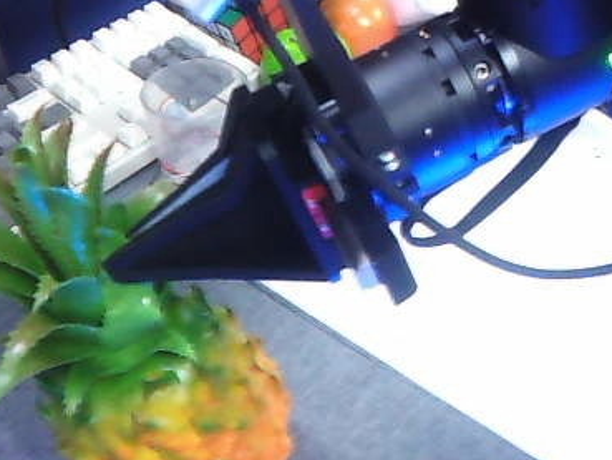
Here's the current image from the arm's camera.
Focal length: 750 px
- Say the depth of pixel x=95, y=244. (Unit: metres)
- 0.282 m
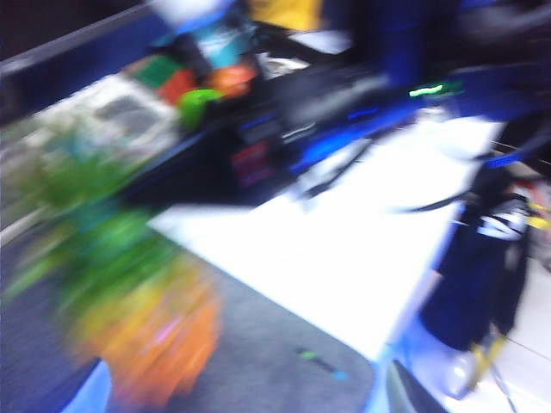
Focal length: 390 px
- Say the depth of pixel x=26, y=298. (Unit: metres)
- 0.397 m
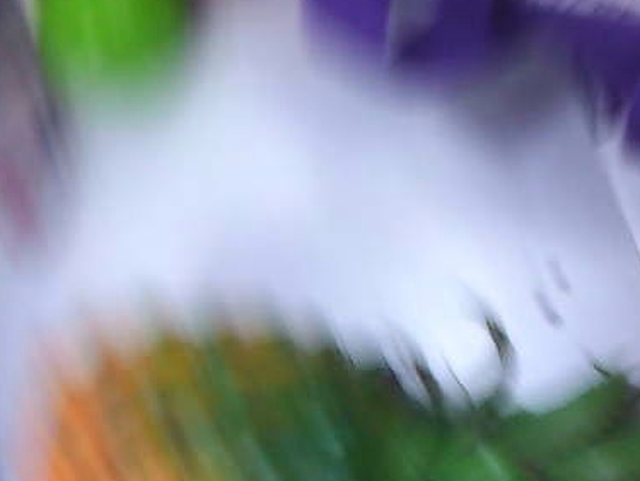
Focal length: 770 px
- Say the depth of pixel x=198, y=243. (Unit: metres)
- 0.374 m
